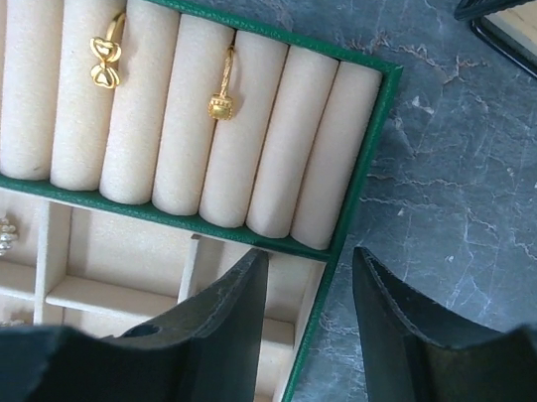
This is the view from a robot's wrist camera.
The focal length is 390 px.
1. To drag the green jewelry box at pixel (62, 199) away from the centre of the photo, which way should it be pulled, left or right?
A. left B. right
A. left
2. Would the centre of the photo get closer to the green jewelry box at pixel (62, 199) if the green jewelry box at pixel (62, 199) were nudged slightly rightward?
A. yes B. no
A. yes
